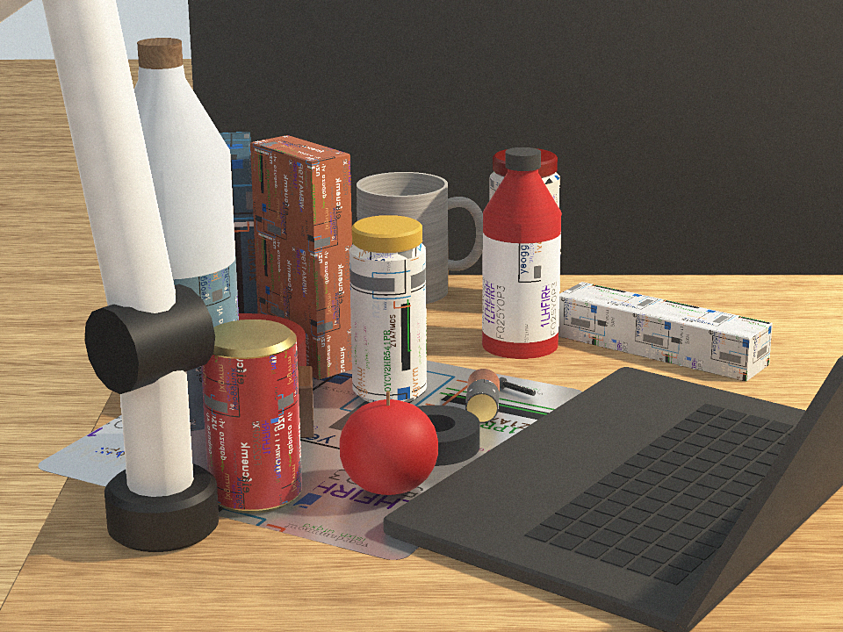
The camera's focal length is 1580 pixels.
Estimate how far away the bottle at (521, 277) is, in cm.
136.2
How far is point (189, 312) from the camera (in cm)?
101.7
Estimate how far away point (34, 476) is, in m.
2.539
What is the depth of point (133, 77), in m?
5.476
